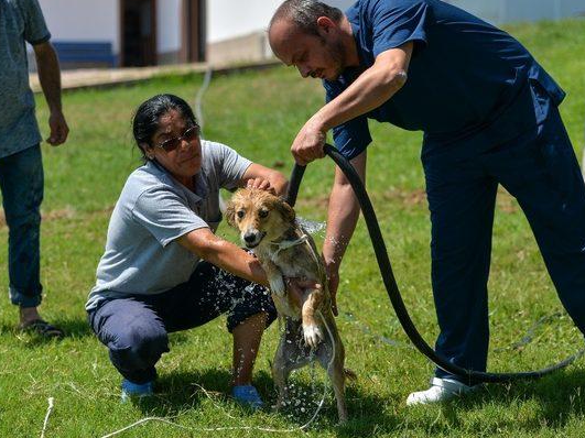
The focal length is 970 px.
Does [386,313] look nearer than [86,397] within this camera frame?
No

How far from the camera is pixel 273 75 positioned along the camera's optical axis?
761 inches

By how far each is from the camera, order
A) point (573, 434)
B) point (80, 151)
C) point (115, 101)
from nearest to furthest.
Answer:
1. point (573, 434)
2. point (80, 151)
3. point (115, 101)

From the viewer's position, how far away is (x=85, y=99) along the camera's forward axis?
62.0 feet

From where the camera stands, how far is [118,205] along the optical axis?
478cm

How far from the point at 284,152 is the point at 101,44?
17.5 meters

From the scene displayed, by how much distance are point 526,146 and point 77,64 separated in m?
25.1

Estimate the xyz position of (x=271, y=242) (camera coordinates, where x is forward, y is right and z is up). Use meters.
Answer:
(4.07, -0.09, -0.10)

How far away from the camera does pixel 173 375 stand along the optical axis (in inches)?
205

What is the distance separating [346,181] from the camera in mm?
4594

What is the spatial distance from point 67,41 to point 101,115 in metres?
11.9

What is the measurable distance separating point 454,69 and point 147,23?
27242 mm

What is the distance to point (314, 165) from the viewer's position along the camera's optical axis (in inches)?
447

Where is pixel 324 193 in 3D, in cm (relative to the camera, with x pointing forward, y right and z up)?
(1023, 34, 27)

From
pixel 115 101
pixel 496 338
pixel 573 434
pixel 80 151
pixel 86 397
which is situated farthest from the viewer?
pixel 115 101

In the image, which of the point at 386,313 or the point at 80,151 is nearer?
the point at 386,313

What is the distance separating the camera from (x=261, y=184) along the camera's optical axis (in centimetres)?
440

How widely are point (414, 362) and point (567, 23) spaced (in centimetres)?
1468

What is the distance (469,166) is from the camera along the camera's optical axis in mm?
4440

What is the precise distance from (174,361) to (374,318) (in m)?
1.36

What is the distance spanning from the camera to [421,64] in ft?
13.6

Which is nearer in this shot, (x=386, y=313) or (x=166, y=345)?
(x=166, y=345)

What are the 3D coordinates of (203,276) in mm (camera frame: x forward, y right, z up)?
(5031, -462, -300)
